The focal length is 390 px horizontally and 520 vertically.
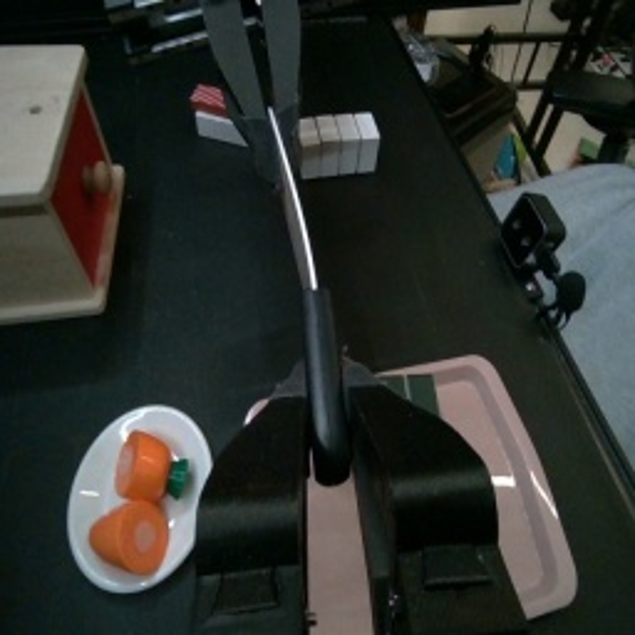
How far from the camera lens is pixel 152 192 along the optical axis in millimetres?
386

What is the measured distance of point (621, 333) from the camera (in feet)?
1.258

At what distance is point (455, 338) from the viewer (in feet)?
1.089

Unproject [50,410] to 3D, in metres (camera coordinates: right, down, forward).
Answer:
(-0.197, 0.050, 0.284)

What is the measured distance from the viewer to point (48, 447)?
0.272m

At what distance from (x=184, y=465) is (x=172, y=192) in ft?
0.725

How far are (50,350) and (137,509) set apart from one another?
14.3cm

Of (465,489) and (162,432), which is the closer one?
(465,489)

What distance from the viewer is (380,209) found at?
0.394m

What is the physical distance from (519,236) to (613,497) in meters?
0.175

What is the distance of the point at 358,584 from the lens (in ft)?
0.793

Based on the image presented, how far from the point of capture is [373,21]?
0.558 meters

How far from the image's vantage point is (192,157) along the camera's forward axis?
410 millimetres

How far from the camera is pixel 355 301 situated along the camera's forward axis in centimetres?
34.4

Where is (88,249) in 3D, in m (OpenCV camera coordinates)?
(-0.185, -0.042, 0.309)

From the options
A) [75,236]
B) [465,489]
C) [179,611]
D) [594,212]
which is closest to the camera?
[465,489]

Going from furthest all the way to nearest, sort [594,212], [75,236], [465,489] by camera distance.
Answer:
[594,212], [75,236], [465,489]

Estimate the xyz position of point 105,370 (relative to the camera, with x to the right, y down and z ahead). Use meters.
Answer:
(-0.166, 0.030, 0.300)

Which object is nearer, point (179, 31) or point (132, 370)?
point (132, 370)

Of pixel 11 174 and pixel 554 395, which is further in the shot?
pixel 554 395

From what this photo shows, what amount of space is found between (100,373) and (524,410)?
1.093 ft

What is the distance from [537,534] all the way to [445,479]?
0.243 meters

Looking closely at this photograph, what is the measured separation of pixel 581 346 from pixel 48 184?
450mm
